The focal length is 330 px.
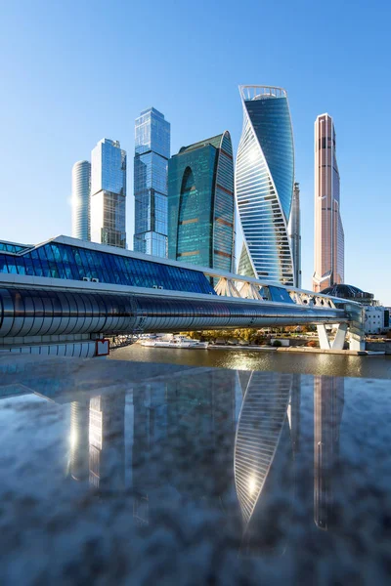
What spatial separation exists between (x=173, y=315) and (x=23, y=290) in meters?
11.5

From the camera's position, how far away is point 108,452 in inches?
133

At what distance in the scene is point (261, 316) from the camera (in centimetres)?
3969

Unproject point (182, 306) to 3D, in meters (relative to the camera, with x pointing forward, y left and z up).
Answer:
(28.02, 1.12, -1.12)

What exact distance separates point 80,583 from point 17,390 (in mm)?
4755

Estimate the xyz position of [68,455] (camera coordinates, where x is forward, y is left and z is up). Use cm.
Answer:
(330, 127, -163)

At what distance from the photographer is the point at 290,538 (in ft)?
6.85

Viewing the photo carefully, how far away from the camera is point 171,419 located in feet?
14.4

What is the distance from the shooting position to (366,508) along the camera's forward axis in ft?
7.91

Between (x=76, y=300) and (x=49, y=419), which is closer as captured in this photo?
(x=49, y=419)

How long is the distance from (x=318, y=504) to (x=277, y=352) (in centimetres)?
6642

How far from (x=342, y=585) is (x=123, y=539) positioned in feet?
4.19

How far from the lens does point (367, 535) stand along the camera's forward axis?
2.10 m

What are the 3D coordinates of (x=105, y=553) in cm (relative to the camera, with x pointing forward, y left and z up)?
(197, 54, -156)

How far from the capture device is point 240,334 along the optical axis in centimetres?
7825

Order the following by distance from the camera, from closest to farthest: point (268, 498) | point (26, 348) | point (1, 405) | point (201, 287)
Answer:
point (268, 498), point (1, 405), point (26, 348), point (201, 287)

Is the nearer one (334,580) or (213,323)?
(334,580)

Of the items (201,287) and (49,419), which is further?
(201,287)

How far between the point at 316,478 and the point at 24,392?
4823mm

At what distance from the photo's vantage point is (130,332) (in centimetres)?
2384

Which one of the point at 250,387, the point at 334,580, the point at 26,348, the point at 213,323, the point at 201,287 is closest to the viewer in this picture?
the point at 334,580

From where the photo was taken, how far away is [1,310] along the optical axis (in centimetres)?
1602

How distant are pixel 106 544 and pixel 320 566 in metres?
1.27
